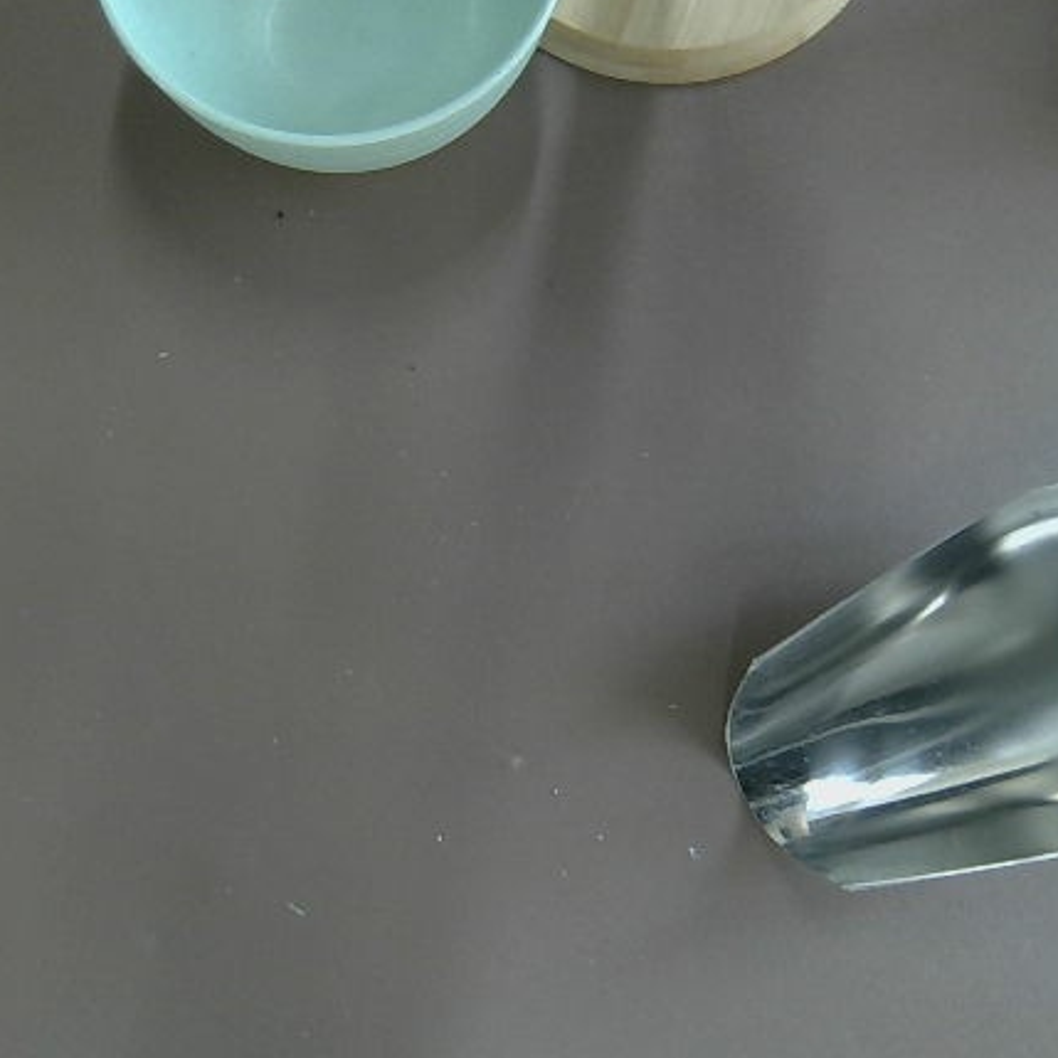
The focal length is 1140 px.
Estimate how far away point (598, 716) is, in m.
0.345
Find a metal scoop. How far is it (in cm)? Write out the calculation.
Position in the image: (1046, 689)
Endpoints: (981, 521), (1038, 856)
Size in pixels = √((1038 − 981)² + (856 − 521)²) = 340 px
Physical size ≈ 9.6 cm
Depth = focal length × physical size ÷ size in pixels = 1140 × 9.6 ÷ 340 = 32.2 cm
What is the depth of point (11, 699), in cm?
34.6
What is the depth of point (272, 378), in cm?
35.8
